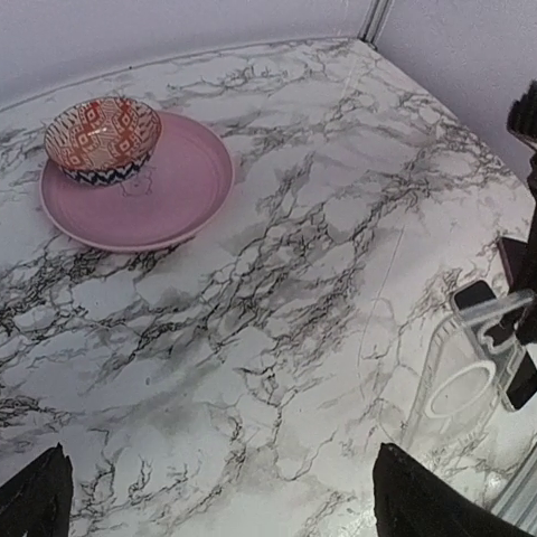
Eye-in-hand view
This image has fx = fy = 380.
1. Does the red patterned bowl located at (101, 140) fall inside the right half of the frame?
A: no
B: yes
A
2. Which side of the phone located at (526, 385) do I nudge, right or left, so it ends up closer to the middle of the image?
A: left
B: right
B
